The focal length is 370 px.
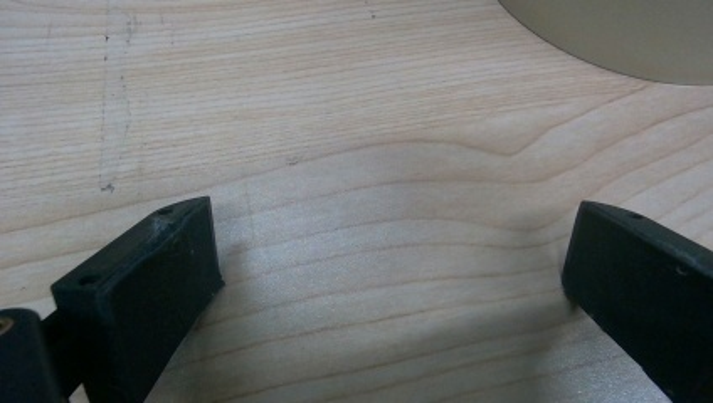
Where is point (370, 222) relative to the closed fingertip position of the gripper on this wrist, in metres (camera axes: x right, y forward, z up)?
(-0.006, -0.009, 0.002)

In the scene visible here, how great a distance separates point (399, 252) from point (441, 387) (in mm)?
34

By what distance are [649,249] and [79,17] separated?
0.193 meters

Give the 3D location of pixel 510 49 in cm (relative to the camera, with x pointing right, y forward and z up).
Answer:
(5.6, 13.3, 5.6)

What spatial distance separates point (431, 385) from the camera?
0.285ft

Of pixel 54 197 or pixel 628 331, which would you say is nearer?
pixel 628 331

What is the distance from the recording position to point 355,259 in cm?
10.0

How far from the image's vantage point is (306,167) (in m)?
0.112

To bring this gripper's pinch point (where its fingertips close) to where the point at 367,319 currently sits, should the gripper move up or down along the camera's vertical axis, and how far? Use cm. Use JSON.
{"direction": "down", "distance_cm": 2.3}

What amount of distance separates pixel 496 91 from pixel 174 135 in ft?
0.356

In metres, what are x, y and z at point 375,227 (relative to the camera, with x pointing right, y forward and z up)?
(0.005, 0.104, -0.007)

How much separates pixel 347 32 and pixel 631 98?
10.2 centimetres

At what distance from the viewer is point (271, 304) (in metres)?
0.095

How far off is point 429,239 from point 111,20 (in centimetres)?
14.4

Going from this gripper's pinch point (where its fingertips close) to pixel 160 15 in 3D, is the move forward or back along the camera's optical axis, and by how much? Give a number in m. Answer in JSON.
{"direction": "forward", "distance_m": 0.027}

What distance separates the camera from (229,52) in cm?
13.2

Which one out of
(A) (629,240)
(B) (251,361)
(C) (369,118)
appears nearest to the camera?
(A) (629,240)

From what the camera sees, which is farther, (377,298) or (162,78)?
(162,78)

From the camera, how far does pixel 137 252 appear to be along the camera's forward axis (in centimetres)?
6.3

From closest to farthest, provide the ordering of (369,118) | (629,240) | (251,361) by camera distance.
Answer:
1. (629,240)
2. (251,361)
3. (369,118)

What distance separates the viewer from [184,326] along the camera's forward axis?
0.073 metres

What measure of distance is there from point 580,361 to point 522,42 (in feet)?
0.357

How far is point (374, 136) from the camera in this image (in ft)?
0.383

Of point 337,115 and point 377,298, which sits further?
point 337,115

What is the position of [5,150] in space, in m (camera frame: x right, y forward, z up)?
(-0.111, 0.115, 0.016)

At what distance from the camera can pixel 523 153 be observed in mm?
114

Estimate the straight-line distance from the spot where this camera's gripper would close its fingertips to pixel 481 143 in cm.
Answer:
4.0
